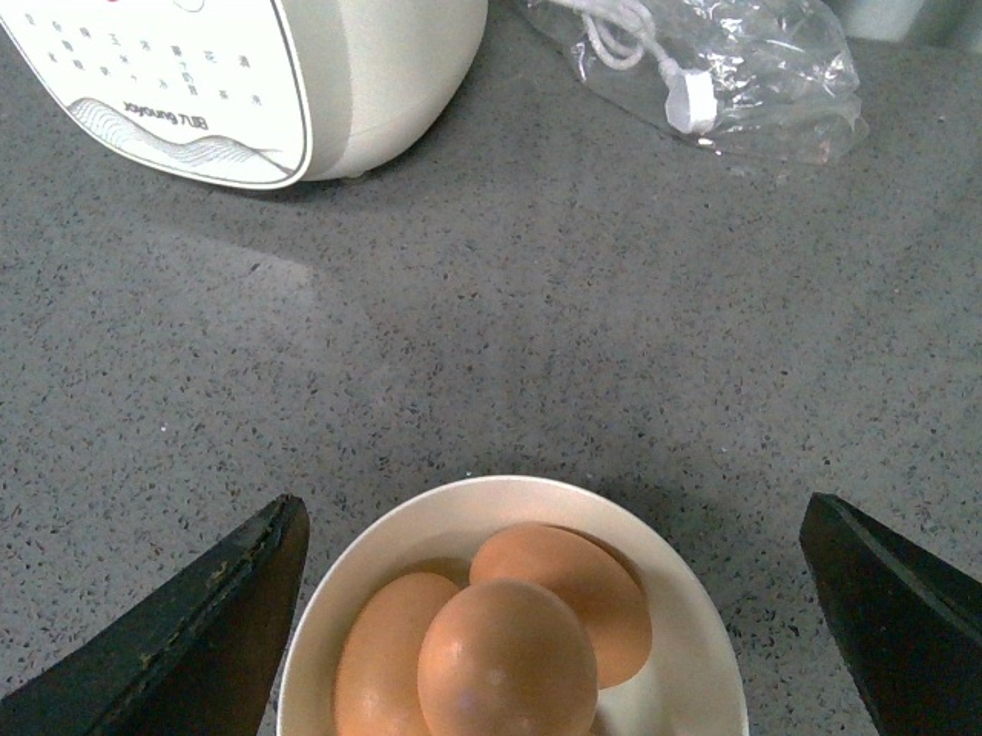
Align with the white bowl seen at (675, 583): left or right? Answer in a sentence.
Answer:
In this image, the white bowl seen at (675, 583) sits on the gripper's right.
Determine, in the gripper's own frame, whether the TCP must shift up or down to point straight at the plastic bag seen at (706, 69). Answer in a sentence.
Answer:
To aim directly at the plastic bag seen at (706, 69), the end effector must shift, in its own frame, up.
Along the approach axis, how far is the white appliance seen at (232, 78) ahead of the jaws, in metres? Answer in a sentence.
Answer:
The white appliance seen at (232, 78) lies ahead of the gripper tips, along the gripper axis, by 0.199 m.
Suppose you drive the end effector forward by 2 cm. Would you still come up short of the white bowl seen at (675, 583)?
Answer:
Yes.
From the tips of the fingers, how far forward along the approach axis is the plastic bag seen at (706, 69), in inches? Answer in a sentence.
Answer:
Ignoring sideways offset, the plastic bag seen at (706, 69) is ahead of the fingertips along the approach axis by 11.8 in.
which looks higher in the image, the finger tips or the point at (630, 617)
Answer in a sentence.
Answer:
In the image, the finger tips appear higher than the point at (630, 617).
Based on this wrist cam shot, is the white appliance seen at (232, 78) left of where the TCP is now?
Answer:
Yes.
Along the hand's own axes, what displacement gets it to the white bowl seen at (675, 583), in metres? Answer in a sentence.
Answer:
The TCP reaches the white bowl seen at (675, 583) after a tool-frame translation of 0.043 m to the right, 0.064 m down and 0.041 m forward.
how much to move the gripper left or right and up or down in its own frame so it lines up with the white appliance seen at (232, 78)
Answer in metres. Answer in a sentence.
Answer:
The sideways and vertical offset from the gripper's axis to the white appliance seen at (232, 78) is 0.115 m to the left and 0.051 m up.
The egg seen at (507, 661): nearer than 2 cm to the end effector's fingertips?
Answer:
No.
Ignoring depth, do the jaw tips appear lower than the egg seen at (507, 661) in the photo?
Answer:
No.
